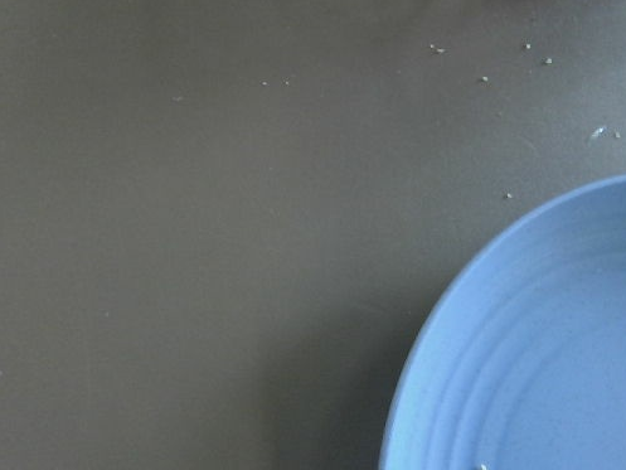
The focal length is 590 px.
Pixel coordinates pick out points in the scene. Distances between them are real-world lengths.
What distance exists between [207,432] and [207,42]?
139 mm

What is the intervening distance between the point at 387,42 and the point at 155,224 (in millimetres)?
114

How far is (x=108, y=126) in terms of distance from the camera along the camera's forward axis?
0.206 metres

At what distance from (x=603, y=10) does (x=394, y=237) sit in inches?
5.55

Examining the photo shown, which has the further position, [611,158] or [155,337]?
[611,158]

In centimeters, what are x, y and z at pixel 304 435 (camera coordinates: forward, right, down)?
(18.8, -0.3, 6.5)

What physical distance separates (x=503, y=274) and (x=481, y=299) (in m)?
0.011

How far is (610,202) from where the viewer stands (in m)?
0.197

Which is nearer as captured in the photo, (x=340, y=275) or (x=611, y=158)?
(x=340, y=275)

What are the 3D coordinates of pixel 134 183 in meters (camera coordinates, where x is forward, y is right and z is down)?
(0.202, -0.061, -0.018)

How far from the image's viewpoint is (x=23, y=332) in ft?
0.605

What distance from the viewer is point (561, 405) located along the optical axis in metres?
0.198

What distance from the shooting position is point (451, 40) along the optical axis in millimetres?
235

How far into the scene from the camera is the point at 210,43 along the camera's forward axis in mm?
220

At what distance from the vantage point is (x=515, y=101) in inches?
9.14

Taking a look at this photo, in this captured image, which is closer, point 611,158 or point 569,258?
point 569,258

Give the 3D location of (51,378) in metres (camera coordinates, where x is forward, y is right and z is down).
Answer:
(0.182, -0.081, 0.045)

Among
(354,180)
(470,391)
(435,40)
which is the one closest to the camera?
(470,391)

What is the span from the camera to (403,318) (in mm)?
203

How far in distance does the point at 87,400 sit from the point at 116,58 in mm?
119

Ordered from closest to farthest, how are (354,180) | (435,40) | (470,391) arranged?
(470,391) < (354,180) < (435,40)

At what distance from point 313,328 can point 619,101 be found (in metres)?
0.158

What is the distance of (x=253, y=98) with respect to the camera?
0.711ft
